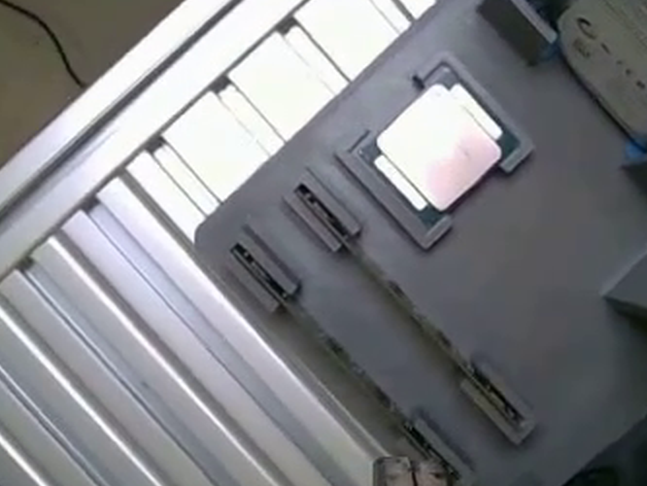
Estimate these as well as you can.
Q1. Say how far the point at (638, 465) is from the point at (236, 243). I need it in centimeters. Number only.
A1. 17.7

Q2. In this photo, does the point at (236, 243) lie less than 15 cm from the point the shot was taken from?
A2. no

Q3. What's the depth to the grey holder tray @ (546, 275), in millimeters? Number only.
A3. 330

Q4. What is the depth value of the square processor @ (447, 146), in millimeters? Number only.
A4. 319

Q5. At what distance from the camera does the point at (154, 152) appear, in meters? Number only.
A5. 0.350

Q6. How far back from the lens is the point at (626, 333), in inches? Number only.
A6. 13.0

